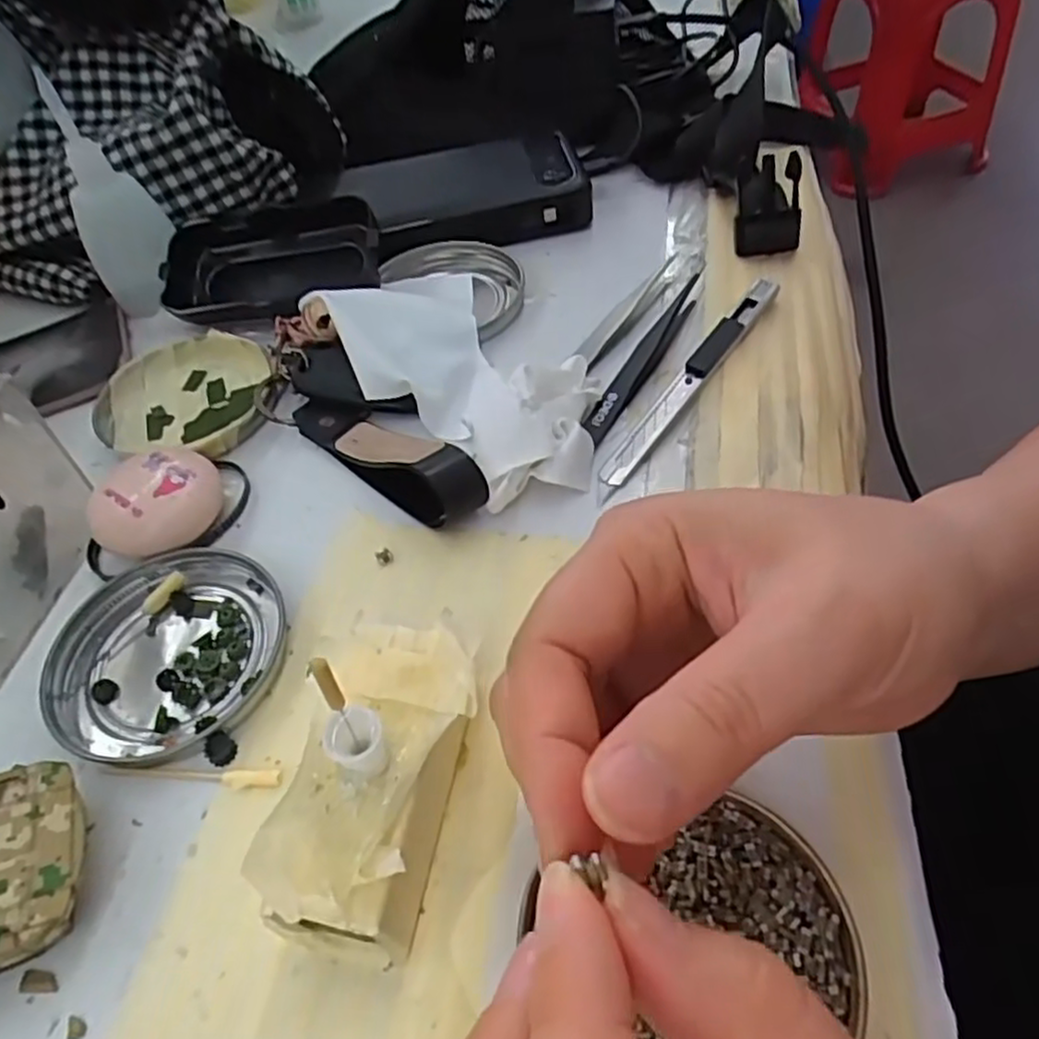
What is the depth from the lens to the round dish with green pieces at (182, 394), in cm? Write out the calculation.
Opposite edges: (92, 417), (265, 417)
Actual span across the line of sight ≈ 7.9 cm
Span in the image = 265 − 92 = 173 px
Focal length ≈ 740 px
Distance from the camera = focal length × actual span ÷ span in the image = 740 × 7.9 ÷ 173 = 33.8 cm
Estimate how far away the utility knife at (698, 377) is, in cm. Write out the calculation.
Opposite edges: (770, 281), (601, 490)
Actual span across the line of sight ≈ 11.1 cm
Span in the image = √((770 − 601)² + (490 − 281)²) = 269 px
Distance from the camera = focal length × actual span ÷ span in the image = 740 × 11.1 ÷ 269 = 30.5 cm
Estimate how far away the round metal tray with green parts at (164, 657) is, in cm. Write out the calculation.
Opposite edges: (45, 659), (284, 659)
Actual span across the line of sight ≈ 8.2 cm
Span in the image = 284 − 45 = 239 px
Distance from the camera = focal length × actual span ÷ span in the image = 740 × 8.2 ÷ 239 = 25.4 cm
